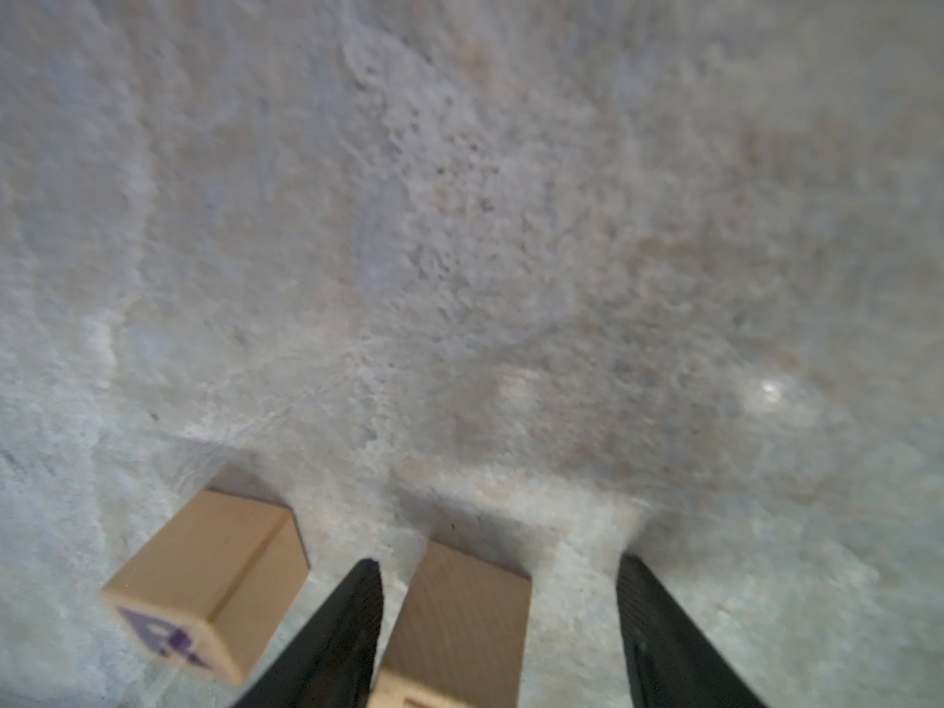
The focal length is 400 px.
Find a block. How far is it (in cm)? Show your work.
Location: (203, 593)
Edges: (150, 540), (281, 619)
Apparent span = sqrt((281 - 150)^2 + (619 - 540)^2) = 153 px
Actual span ≈ 3.8 cm
Distance from the camera = focal length * actual span / apparent span = 400 * 3.8 / 153 = 9.9 cm
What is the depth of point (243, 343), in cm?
8.5
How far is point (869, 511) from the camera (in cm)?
7.4
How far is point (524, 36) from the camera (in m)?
0.050
